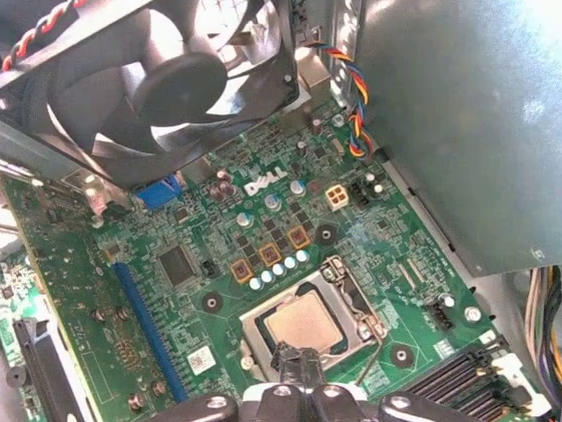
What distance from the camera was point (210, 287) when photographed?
0.232m

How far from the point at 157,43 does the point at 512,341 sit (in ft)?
0.753

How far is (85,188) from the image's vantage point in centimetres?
22.7

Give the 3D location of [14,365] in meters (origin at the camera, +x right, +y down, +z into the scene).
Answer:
(-0.157, 0.091, 0.232)

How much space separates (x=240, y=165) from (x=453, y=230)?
13.0 cm

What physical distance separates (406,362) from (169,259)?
14.5cm

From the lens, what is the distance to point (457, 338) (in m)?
0.213

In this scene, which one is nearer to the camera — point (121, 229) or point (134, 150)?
point (134, 150)

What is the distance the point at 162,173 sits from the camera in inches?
7.47

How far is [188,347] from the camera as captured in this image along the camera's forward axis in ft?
0.739

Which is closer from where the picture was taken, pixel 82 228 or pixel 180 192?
pixel 82 228

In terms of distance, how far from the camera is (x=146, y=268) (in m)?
0.238

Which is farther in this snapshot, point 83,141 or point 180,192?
point 180,192

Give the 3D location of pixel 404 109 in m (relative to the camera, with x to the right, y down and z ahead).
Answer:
(0.060, -0.050, 0.193)

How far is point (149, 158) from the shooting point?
0.602 ft

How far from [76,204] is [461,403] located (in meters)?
0.234

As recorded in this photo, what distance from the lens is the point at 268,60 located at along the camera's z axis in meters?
0.169

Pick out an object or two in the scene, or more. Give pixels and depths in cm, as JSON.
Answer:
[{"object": "green motherboard", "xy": [212, 260], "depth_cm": 23.5}, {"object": "socket", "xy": [309, 318], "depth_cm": 21.6}]
